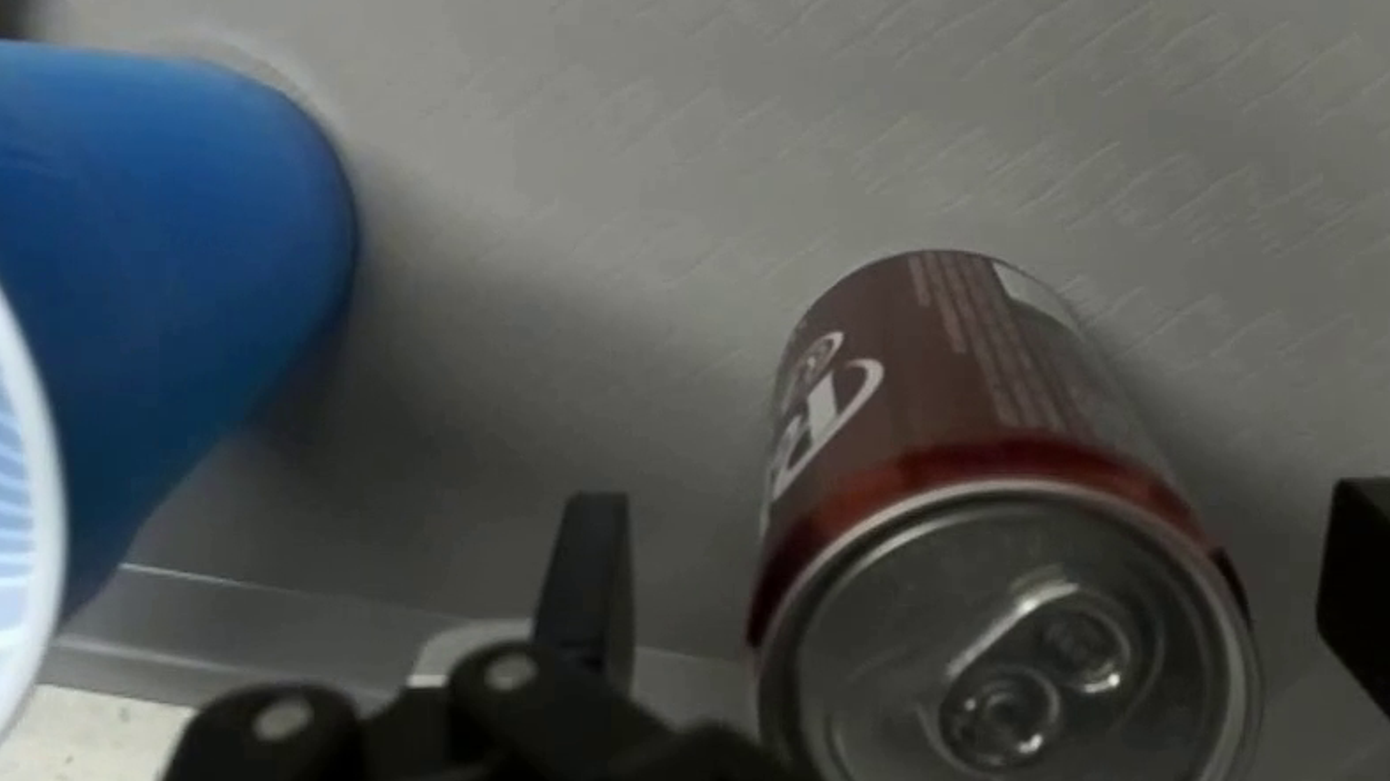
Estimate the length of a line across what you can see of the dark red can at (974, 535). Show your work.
Physical span ≈ 4.7 cm
Edge pixels: (762, 547), (1200, 524)
Apparent span = √((1200 − 762)² + (547 − 524)²) = 439 px
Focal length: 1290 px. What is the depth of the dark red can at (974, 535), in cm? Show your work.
Depth = focal length × physical span / apparent span = 1290 × 4.7 / 439 = 13.8 cm
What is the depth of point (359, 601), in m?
0.259
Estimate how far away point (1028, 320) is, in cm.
18.8
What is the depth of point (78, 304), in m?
0.131
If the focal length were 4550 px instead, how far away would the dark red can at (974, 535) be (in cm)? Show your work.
Depth = focal length × physical span / apparent span = 4550 × 4.7 / 439 = 48.7 cm
